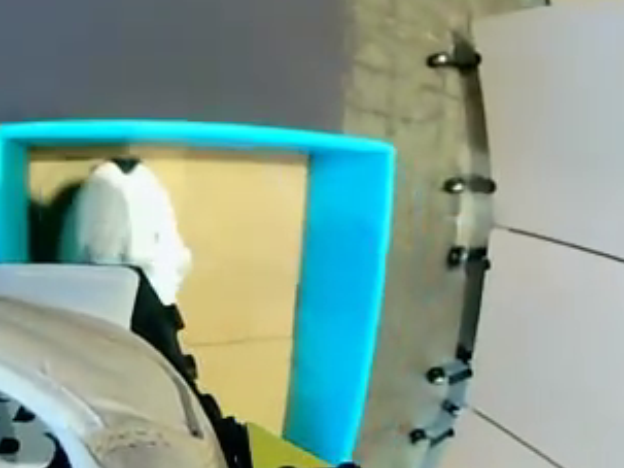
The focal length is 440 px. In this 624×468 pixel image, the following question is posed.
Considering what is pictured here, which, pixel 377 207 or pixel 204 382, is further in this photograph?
pixel 204 382

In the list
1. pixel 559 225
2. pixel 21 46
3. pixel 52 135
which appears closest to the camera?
pixel 52 135

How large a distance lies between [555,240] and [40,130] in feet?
5.27

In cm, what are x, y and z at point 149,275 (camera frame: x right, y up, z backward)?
(-12.6, -3.2, -32.0)

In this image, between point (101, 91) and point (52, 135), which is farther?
point (101, 91)

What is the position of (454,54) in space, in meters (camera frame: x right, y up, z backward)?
(0.587, 0.699, -1.553)

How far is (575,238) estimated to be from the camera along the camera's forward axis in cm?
133.4

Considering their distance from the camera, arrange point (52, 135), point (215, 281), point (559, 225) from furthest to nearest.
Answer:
1. point (559, 225)
2. point (215, 281)
3. point (52, 135)

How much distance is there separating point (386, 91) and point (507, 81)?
1.644 ft

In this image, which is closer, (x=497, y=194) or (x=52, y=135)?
(x=52, y=135)

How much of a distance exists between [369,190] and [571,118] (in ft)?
4.23

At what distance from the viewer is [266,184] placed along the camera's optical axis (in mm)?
448

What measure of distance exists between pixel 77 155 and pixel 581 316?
1575 millimetres

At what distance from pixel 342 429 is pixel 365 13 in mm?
1363

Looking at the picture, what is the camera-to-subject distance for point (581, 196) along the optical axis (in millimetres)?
1290

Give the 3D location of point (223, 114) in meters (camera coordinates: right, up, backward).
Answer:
(-0.086, 0.121, -0.420)

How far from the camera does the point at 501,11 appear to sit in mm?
1739

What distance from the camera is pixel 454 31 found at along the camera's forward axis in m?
1.59

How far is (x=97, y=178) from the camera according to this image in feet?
1.05

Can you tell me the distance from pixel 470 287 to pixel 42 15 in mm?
1879

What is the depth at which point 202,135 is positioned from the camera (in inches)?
10.88

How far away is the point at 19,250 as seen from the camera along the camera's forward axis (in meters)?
0.28

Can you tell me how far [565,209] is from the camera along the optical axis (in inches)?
53.56
